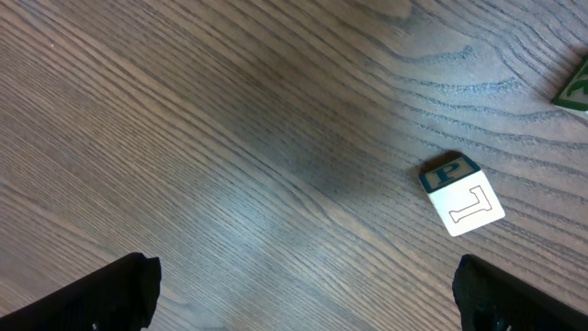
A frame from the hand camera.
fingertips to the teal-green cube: right: 13.8 centimetres, up: 3.7 centimetres, forward: 7.6 centimetres
